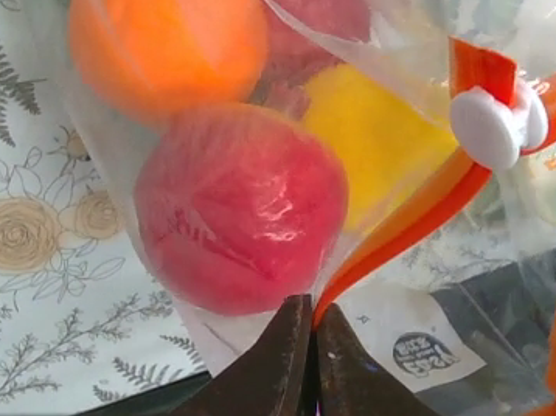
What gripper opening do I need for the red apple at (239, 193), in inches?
It measures about 2.7 inches.
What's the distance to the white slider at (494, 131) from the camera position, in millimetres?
The camera is 131 millimetres from the white slider at (494, 131).
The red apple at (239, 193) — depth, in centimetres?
19.0 centimetres or so.
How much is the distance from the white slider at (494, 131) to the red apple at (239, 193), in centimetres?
Roughly 8.6 centimetres.
